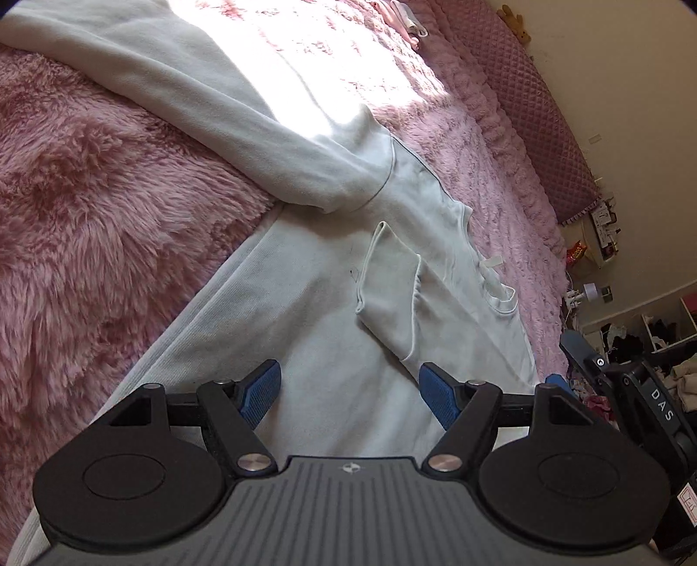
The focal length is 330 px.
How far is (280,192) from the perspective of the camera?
0.18 m

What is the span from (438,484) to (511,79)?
6.770 ft

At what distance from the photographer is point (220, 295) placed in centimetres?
13.7

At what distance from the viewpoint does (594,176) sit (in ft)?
5.53

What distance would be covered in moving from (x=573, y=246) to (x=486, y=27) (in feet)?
4.76

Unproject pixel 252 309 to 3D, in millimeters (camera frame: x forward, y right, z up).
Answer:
(148, -45, -8)

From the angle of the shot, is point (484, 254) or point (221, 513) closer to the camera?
point (221, 513)

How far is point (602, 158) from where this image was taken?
159.2 centimetres

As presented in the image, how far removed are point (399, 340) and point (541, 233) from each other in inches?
60.55

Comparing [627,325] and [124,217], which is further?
[627,325]

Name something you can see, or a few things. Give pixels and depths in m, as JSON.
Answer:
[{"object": "pink fluffy bed cover", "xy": [87, 217], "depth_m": 0.099}, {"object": "white sweatshirt", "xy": [305, 313], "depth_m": 0.175}, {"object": "cuff", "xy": [387, 278], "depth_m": 0.237}]

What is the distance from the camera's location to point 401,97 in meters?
0.47

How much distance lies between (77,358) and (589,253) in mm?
2402

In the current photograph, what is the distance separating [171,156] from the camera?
13.6 cm

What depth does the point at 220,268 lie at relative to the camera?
144 millimetres

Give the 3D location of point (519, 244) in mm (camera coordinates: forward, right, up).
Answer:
(854, 497, 138)

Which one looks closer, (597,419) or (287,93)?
(597,419)

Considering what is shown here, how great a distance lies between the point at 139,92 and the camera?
0.12 metres
